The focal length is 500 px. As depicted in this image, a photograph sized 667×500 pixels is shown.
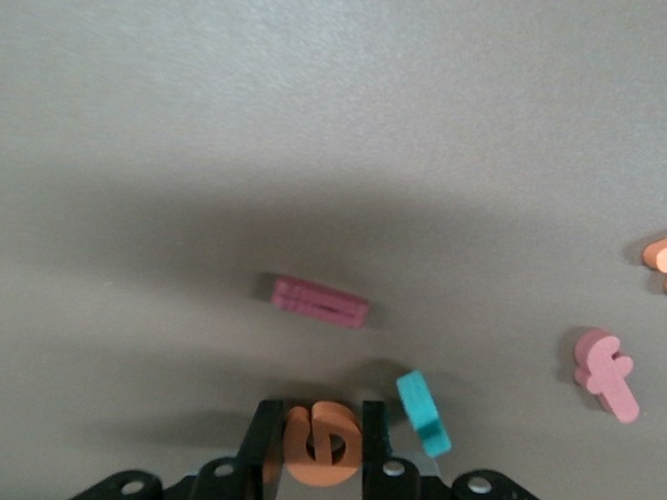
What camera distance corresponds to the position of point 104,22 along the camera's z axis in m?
0.133

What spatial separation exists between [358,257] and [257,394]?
54 mm

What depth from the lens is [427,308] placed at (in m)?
0.157

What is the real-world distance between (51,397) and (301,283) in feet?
0.275

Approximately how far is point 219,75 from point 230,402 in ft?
0.322

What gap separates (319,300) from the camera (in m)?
0.147

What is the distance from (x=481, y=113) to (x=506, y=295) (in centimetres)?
5.7

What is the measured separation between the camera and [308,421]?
15.4 centimetres

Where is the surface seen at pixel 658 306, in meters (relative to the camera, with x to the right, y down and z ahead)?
(0.109, 0.019, 0.163)

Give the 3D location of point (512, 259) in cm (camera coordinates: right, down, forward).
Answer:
(5.6, 0.3, 15.5)

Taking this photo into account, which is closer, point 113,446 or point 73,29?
point 73,29

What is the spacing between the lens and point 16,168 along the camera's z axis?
5.48 inches

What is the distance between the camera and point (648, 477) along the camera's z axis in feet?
0.582

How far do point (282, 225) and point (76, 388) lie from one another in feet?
0.262

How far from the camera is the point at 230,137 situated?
141 mm

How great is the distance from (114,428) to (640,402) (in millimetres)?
175

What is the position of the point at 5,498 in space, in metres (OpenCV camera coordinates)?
(-0.102, 0.077, 0.160)

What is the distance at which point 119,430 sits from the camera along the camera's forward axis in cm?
15.8

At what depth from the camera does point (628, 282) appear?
0.160 meters

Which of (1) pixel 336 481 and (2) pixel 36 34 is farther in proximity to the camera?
(1) pixel 336 481
